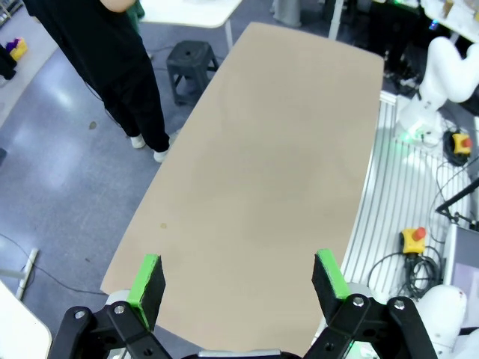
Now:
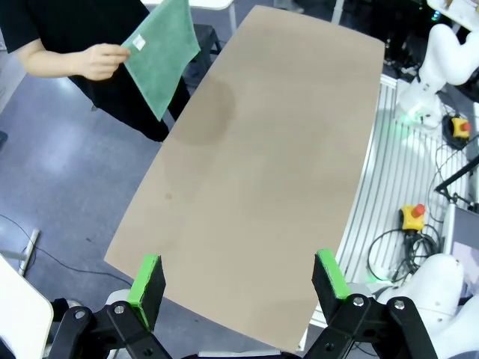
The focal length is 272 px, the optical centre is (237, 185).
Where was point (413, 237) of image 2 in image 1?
[414, 260]
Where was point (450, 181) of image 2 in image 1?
[451, 201]
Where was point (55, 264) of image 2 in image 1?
[54, 283]
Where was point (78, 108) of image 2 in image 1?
[76, 125]
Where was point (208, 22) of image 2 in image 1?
[204, 39]
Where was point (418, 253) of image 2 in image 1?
[418, 276]
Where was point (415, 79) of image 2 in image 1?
[416, 96]
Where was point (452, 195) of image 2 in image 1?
[453, 215]
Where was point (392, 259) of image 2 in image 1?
[392, 283]
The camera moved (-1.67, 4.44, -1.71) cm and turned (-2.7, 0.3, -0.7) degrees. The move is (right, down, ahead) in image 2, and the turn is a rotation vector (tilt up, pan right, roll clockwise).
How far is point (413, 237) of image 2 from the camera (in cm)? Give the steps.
Match in image 1: (414, 260)
Lens distortion: too large to triangulate
Estimated depth ≈ 76.8 cm
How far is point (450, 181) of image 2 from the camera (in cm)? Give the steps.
Match in image 1: (451, 201)
Lens distortion: too large to triangulate
Estimated depth ≈ 71.2 cm
